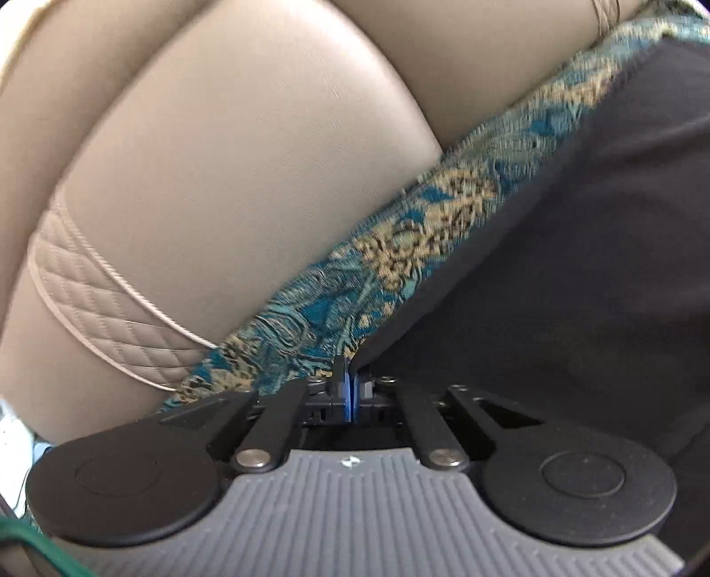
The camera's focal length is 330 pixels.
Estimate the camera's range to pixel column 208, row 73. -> Somewhere near 211 millimetres.
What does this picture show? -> A gripper is up against the edge of a dark cloth, with a teal and gold paisley fabric and a beige padded seat beside it.
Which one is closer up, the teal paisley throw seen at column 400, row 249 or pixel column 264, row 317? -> The nearer one is the teal paisley throw seen at column 400, row 249.
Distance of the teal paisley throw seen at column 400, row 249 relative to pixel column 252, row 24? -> 230 millimetres
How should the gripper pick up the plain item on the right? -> Gently pinch a loose edge and lift.
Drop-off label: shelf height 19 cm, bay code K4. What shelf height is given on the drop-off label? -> The shelf height is 19 cm.
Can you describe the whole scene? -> A beige, leather-like seat with a quilted, stitched panel fills the upper left. Beside it is a teal and gold paisley fabric, partly covered by a plain dark cloth on the right. A black and grey gripper reaches in from the bottom, and part of something green and curved shows in the lower left corner.
